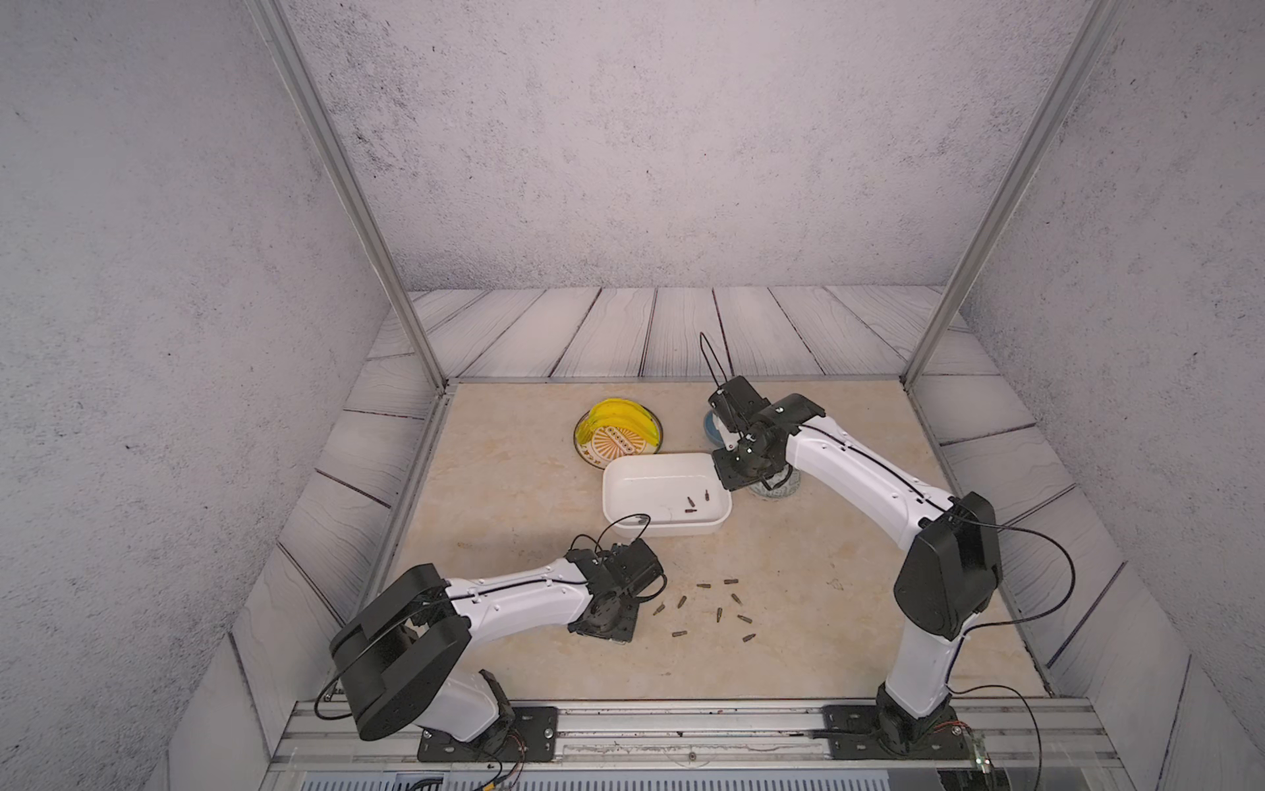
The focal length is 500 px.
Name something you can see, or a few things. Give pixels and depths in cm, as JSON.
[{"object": "aluminium front rail", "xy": [1039, 739], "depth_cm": 71.5}, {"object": "yellow banana bunch", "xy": [612, 412], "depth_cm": 109.3}]
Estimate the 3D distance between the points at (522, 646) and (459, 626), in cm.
43.3
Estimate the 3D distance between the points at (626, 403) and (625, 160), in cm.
47.9
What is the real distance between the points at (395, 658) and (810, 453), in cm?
46.5
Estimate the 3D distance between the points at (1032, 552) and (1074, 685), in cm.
21.0
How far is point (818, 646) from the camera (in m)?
0.83
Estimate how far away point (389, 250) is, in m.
1.00
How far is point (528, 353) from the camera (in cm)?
121.3
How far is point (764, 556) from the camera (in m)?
0.94
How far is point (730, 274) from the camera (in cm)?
106.1
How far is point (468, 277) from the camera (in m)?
1.05
